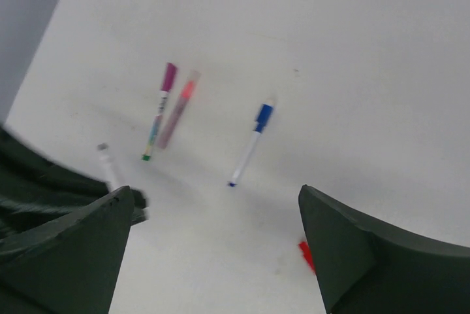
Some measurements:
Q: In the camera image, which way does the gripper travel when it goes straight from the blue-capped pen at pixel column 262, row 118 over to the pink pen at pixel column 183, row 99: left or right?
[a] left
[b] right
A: [a]
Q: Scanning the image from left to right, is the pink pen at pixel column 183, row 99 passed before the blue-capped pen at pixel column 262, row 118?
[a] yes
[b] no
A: [a]
